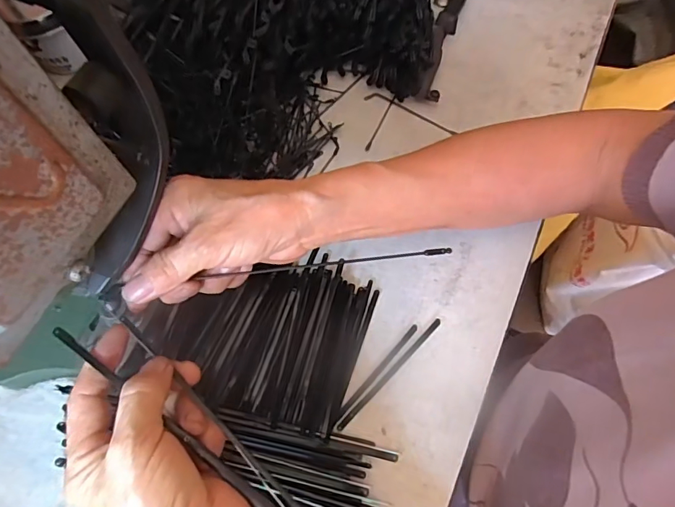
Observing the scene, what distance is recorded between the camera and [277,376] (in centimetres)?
30.7

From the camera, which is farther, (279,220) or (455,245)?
(455,245)

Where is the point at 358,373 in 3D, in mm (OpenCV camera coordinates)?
(14, 80, 314)

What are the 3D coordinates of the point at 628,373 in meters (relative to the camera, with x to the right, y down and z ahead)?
(0.135, 0.055, 0.217)

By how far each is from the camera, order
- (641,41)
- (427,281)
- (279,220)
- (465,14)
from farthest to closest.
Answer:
(641,41) > (465,14) > (427,281) > (279,220)

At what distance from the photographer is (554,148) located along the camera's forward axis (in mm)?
285

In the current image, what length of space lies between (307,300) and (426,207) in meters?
0.103

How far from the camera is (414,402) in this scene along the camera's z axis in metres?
0.308

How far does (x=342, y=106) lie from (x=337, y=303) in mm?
177

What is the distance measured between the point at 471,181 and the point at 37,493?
13.11 inches

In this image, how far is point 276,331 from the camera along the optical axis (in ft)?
1.039

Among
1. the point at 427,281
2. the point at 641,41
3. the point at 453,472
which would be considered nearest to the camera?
the point at 453,472

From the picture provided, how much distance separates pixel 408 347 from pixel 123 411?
18.2 centimetres

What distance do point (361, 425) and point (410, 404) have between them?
0.035m

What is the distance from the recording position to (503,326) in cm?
32.3

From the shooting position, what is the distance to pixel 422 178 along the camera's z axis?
27.4cm

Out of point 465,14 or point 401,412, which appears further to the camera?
point 465,14

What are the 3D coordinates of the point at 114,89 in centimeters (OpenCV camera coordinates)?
(-9.9, -7.2, 20.7)

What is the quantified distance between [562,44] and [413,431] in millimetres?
358

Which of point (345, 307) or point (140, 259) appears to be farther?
point (345, 307)

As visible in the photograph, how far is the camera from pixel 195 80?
1.218 feet

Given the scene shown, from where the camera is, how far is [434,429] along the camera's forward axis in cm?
30.2

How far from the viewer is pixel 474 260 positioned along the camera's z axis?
13.45 inches
